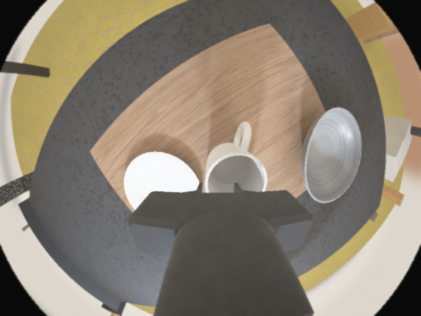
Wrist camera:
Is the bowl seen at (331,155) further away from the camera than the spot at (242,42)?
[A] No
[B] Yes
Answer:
B
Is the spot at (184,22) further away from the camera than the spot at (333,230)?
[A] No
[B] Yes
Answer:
A
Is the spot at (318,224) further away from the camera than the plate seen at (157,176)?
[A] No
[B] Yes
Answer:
B
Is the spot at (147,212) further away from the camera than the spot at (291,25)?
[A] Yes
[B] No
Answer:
B
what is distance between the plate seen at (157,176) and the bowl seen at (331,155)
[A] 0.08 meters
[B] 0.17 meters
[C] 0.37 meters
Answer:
C
